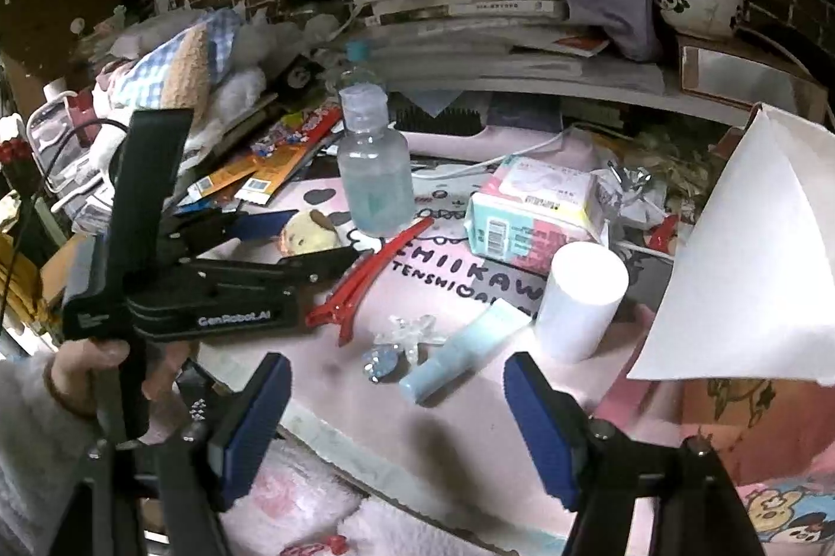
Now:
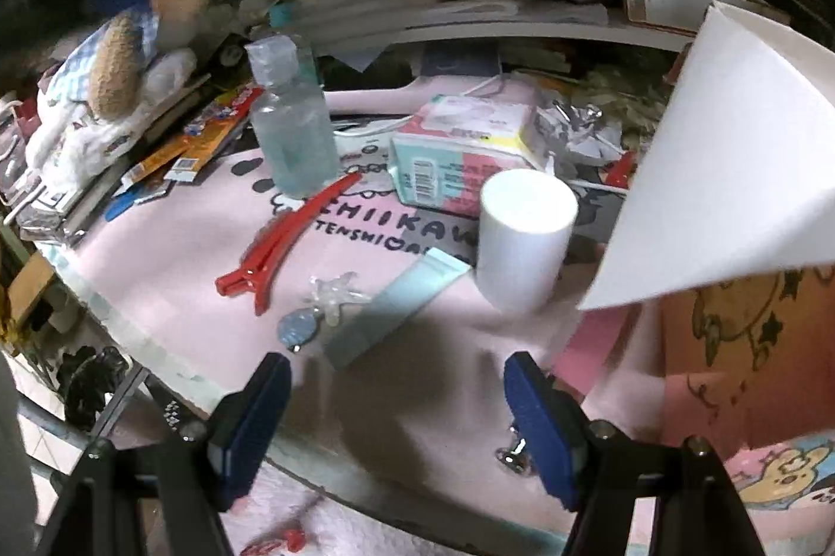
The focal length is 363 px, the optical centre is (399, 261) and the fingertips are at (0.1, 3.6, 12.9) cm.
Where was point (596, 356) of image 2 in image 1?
[629, 404]
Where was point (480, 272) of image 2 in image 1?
[539, 324]
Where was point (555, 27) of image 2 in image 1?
[616, 92]
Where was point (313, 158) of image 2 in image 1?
[394, 203]
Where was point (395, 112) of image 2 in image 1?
[463, 158]
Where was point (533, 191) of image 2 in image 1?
[593, 266]
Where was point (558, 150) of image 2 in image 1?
[612, 217]
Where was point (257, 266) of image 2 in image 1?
[343, 302]
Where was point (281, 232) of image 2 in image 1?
[365, 272]
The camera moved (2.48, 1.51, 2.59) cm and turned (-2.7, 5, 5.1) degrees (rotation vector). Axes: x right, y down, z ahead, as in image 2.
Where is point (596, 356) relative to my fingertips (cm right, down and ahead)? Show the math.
Match in image 1: (629, 404)
Lens distortion: too large to triangulate
Estimated depth ≈ 12.1 cm
Right of the camera ≈ 7.6 cm
Down from the camera ≈ 3.6 cm
Offset = (right, down, depth) − fingertips = (7.6, 3.6, 12.1) − (0.1, 3.6, 12.9) = (7.5, 0.0, -0.8) cm
Is that point where the fingertips would close? no
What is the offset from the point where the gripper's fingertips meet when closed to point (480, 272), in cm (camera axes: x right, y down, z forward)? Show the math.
Match in image 1: (539, 324)
Lens distortion: too large to triangulate
Estimated depth ≈ 16.1 cm
Right of the camera = (x − centre x) × depth / focal length = (480 − 399) × 16.1 / 363 = 3.6 cm
Down from the camera = (y − centre y) × depth / focal length = (272 − 261) × 16.1 / 363 = 0.5 cm
Offset = (right, down, depth) − fingertips = (3.6, 0.5, 16.1) − (0.1, 3.6, 12.9) = (3.5, -3.1, 3.2) cm
Is that point where the fingertips would close? no
